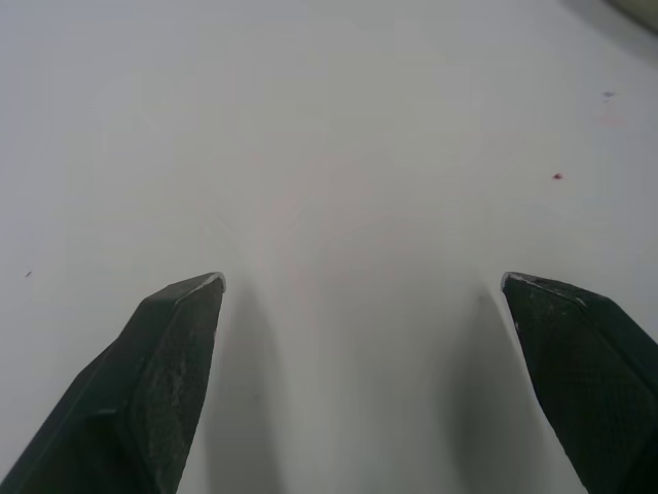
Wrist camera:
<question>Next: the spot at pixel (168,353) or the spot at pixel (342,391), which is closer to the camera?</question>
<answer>The spot at pixel (168,353) and the spot at pixel (342,391) differ in depth, and the closer of them is the spot at pixel (168,353).</answer>
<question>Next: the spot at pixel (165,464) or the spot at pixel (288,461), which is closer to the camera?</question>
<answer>The spot at pixel (165,464) and the spot at pixel (288,461) differ in depth, and the closer of them is the spot at pixel (165,464).</answer>
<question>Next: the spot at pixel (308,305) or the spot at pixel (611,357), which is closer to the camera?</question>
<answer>The spot at pixel (308,305) and the spot at pixel (611,357) differ in depth, and the closer of them is the spot at pixel (611,357).</answer>
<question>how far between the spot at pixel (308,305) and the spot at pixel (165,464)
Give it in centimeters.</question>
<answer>The distance from the spot at pixel (308,305) to the spot at pixel (165,464) is 5.9 centimeters.</answer>
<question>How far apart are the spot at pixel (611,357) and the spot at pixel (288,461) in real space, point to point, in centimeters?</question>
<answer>Taking depth into account, the spot at pixel (611,357) and the spot at pixel (288,461) are 7.4 centimeters apart.</answer>
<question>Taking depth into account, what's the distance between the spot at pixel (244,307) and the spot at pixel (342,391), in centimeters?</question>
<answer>The distance of the spot at pixel (244,307) from the spot at pixel (342,391) is about 3.7 centimeters.</answer>
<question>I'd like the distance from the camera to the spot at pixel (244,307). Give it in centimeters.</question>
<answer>The distance between the lens and the spot at pixel (244,307) is 11.9 centimeters.</answer>
